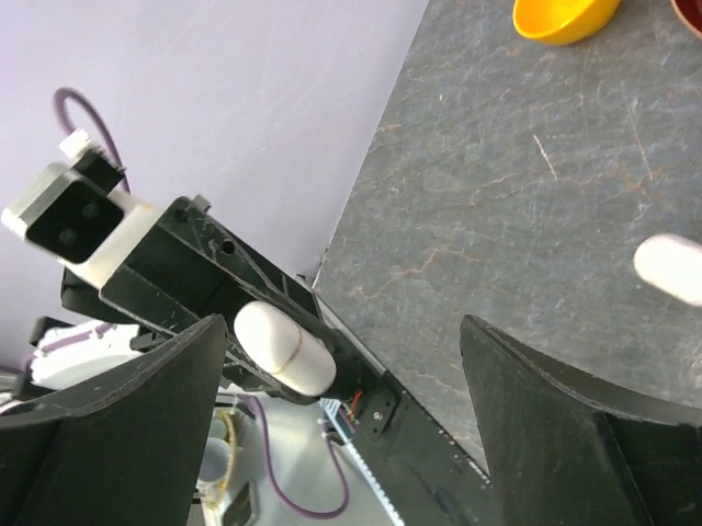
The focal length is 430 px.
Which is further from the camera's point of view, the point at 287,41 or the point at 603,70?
the point at 287,41

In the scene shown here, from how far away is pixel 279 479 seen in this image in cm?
73.1

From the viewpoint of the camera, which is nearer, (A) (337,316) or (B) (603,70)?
(B) (603,70)

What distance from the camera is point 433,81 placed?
0.65 metres

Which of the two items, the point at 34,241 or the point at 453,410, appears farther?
the point at 453,410

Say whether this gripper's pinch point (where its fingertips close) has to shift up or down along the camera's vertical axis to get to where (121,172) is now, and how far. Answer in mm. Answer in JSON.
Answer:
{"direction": "up", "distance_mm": 73}

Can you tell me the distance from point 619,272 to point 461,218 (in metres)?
0.20

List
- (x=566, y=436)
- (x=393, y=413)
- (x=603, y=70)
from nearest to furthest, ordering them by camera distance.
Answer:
(x=566, y=436), (x=603, y=70), (x=393, y=413)

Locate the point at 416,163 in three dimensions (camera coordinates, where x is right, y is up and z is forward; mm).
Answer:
(100, 150, 640)

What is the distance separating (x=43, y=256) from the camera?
677 mm

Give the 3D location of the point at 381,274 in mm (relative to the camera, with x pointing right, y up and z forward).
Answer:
(48, -16, 640)

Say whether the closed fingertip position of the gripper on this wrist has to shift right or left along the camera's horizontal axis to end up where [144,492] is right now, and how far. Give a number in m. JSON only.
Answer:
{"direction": "left", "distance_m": 0.040}

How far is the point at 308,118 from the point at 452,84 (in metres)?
0.28

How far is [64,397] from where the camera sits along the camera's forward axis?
0.263ft

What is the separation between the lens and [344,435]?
2.011ft

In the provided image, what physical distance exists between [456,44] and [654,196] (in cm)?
39.9

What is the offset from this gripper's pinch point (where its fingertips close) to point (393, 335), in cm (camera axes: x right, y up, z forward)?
(6.2, -7.7, 43.4)

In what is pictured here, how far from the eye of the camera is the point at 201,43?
2.197 feet

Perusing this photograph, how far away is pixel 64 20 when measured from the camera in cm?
58.9

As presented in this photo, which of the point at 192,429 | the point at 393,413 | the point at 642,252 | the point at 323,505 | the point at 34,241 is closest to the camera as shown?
the point at 192,429

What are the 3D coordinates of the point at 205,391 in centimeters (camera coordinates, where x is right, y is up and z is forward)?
(-4.2, -3.7, 12.4)

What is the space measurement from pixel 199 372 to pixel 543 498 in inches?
3.52

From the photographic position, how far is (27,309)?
69.6cm

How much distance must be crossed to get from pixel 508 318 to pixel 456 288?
0.271ft

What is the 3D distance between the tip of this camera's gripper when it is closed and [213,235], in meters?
0.12

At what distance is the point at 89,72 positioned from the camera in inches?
24.41

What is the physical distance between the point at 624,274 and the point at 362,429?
0.37 m
